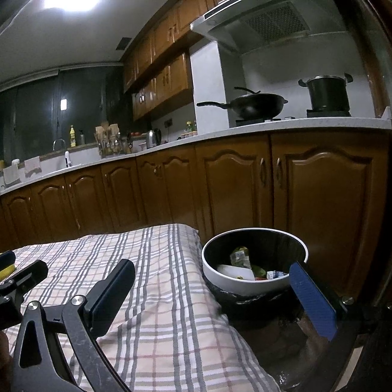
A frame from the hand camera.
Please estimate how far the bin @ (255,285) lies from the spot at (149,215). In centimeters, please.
Approximately 161.3 cm.

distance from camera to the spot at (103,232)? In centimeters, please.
About 153.6 cm.

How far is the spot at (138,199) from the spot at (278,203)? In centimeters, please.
Straight line: 137.1 cm.

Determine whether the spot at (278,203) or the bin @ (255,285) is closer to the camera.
Going with the bin @ (255,285).

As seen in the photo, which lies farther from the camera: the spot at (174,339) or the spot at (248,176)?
The spot at (248,176) is more distant.

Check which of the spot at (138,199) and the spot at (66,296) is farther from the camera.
The more distant is the spot at (138,199).

